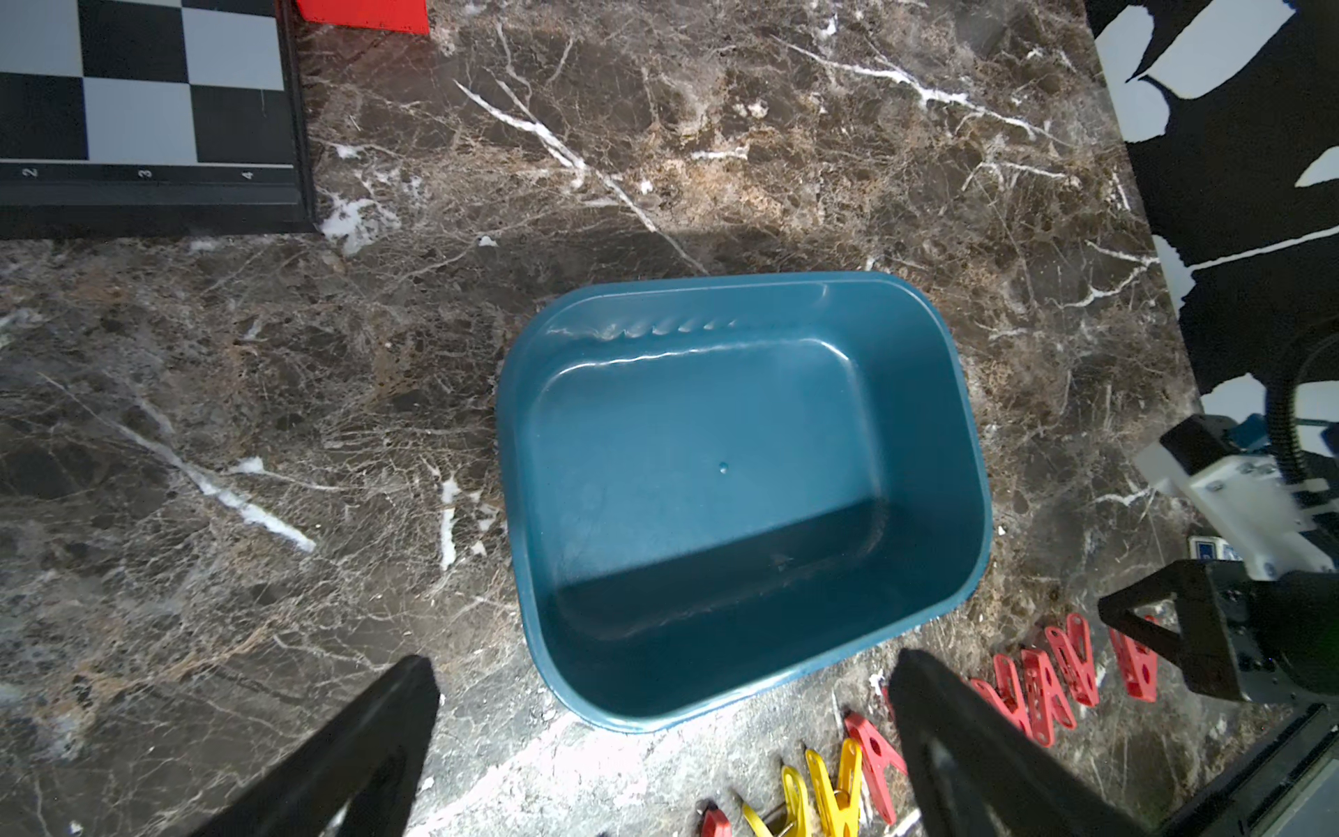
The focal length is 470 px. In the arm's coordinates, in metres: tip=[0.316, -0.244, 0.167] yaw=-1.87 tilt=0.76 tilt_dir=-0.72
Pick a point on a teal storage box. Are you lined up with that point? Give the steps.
Teal storage box: at (941, 434)
Going straight down, the gripper lands at: (552, 580)
Gap right in the picture ~ 0.210 m
Gap up in the picture ~ 0.071 m
Picture right, in the arm's axes = (cos(yaw), sin(yaw)) = (cos(-1.87), sin(-1.87)) = (-0.295, -0.956)
Picture up, in the arm's axes = (-sin(yaw), cos(yaw)) = (0.956, -0.295)
Move = gap right * picture right + gap up * picture up = 0.210 * (-0.295, -0.956) + 0.071 * (0.956, -0.295) = (0.006, -0.222) m
New position = tip + move = (0.316, -0.244) + (0.006, -0.222) = (0.322, -0.466) m
Distance to move = sqrt(0.006**2 + (-0.222)**2) = 0.222 m
Lined up (within 0.02 m)? 0.222 >= 0.02, so no
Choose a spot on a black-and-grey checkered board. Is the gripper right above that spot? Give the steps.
Black-and-grey checkered board: at (146, 108)
Going straight down, the gripper lands at: (552, 580)
Gap right in the picture ~ -0.167 m
Gap up in the picture ~ 0.175 m
Picture right, in the arm's axes = (cos(yaw), sin(yaw)) = (cos(-1.87), sin(-1.87)) = (-0.295, -0.956)
Picture up, in the arm's axes = (-sin(yaw), cos(yaw)) = (0.956, -0.295)
Move = gap right * picture right + gap up * picture up = -0.167 * (-0.295, -0.956) + 0.175 * (0.956, -0.295) = (0.217, 0.108) m
New position = tip + move = (0.316, -0.244) + (0.217, 0.108) = (0.533, -0.136) m
Distance to move = sqrt(0.217**2 + 0.108**2) = 0.242 m
Lined up (within 0.02 m)? 0.242 >= 0.02, so no
